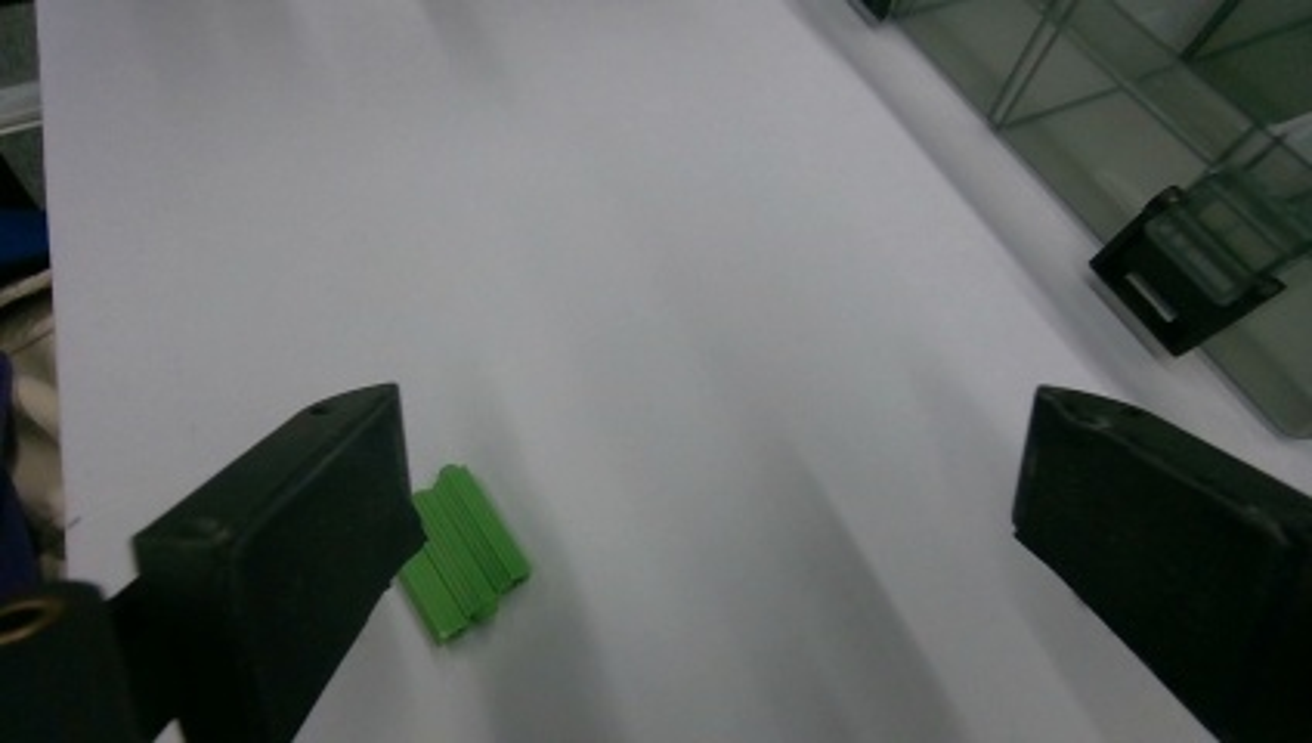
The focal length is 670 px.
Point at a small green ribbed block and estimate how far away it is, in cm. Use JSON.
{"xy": [471, 564], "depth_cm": 11.8}
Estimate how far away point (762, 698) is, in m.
0.112
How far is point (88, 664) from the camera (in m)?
0.047
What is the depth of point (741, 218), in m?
0.159
